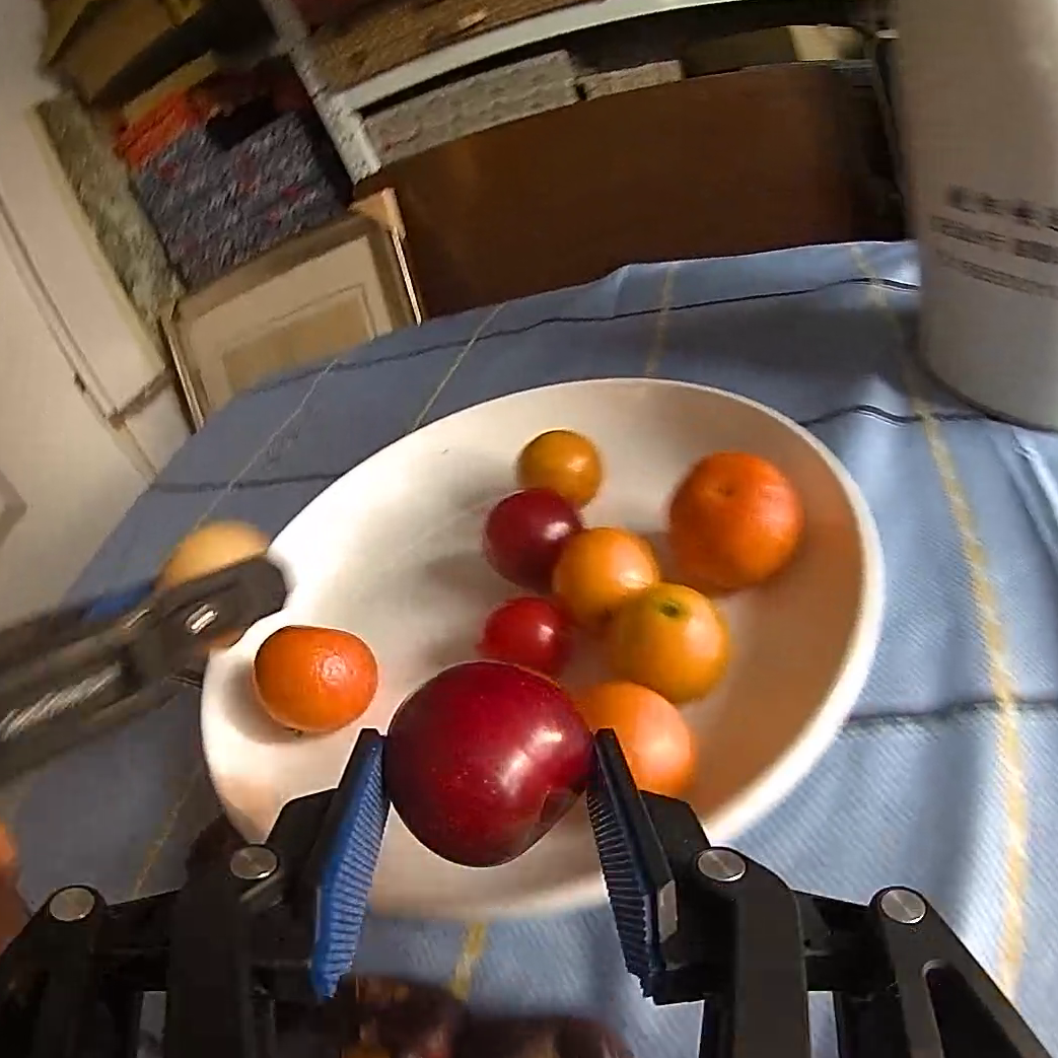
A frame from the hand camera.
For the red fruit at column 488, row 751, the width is 39mm.
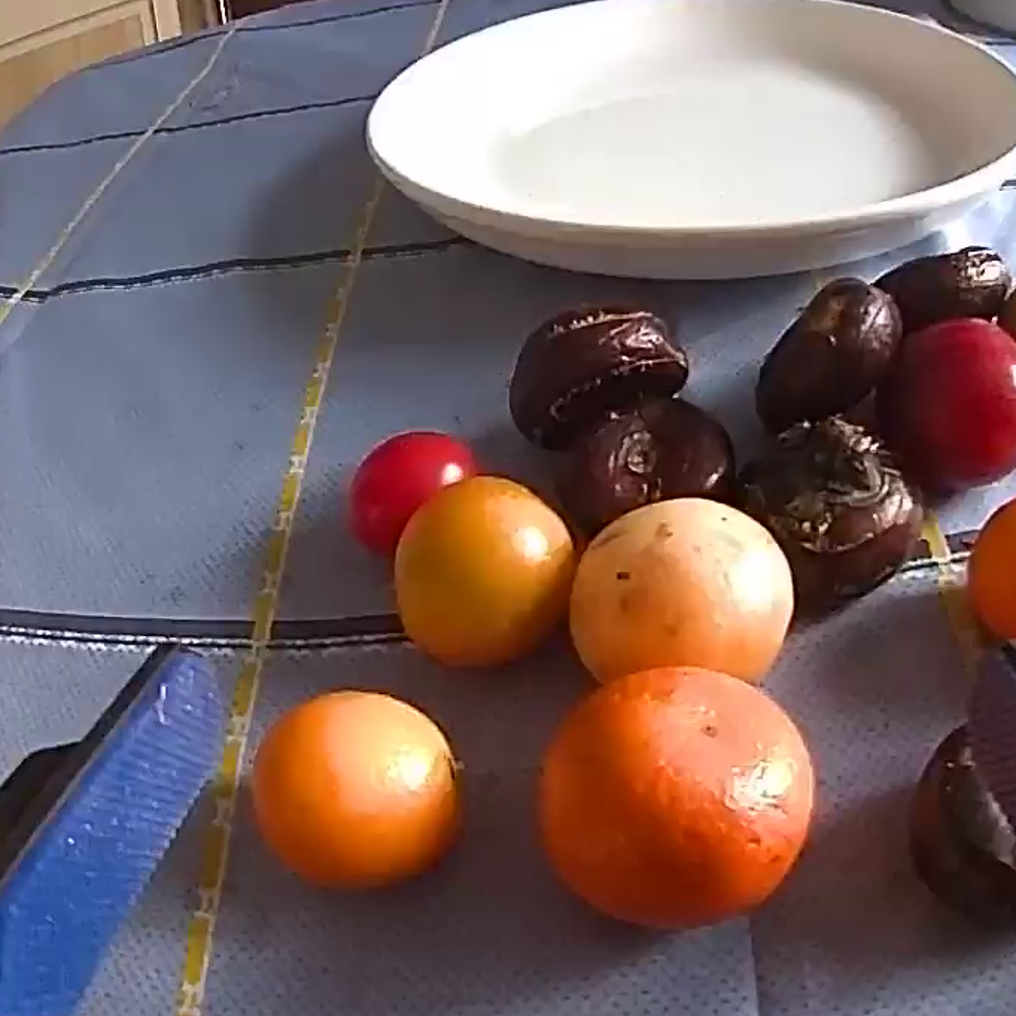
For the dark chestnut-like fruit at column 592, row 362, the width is 26mm.
